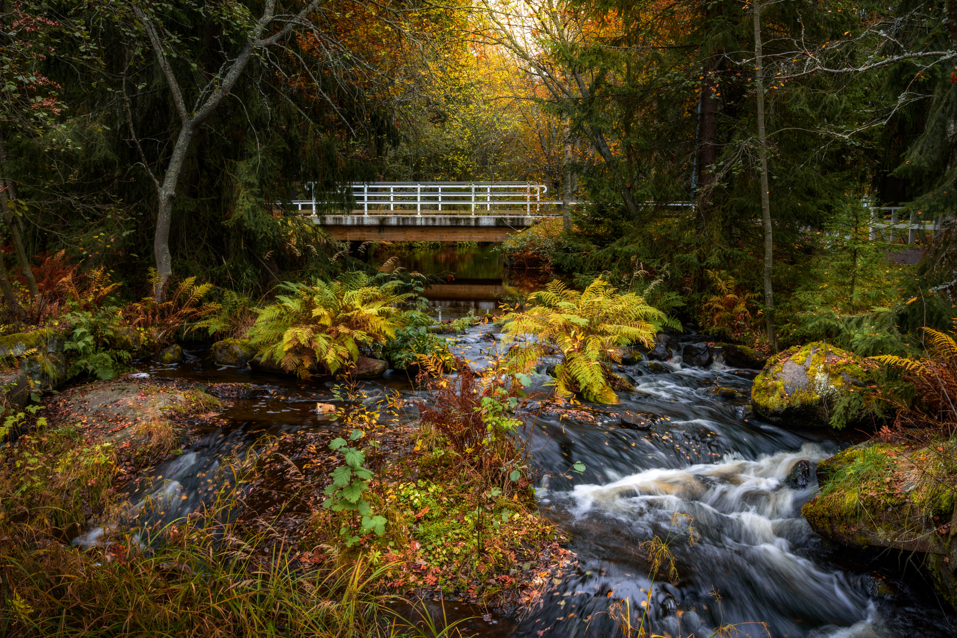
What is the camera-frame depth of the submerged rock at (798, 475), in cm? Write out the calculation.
Edge pixels: (800, 459), (800, 488)
Physical size across the view ≈ 27.5 cm
Apparent size = 488 - 459 = 29 px
Focal length ≈ 540 px
Distance from the camera = focal length * physical size / apparent size = 540 * 27.5 / 29 = 512.1 cm
